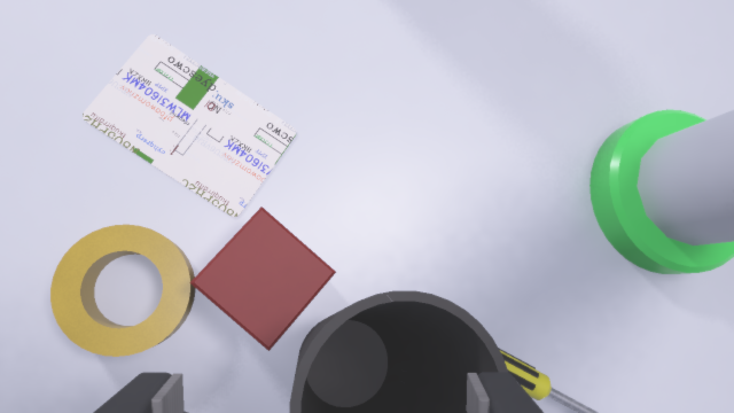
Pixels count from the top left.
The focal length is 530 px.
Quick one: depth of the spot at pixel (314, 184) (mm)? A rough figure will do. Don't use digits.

two hundred sixty-three millimetres

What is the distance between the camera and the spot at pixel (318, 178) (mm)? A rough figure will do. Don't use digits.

two hundred sixty-four millimetres

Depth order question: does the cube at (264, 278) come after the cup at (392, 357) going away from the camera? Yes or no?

no

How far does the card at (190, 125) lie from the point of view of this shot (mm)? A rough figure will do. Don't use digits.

two hundred fifty-five millimetres

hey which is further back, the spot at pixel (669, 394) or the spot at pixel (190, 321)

the spot at pixel (669, 394)

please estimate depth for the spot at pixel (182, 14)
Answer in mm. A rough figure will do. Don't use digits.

two hundred sixty-five millimetres

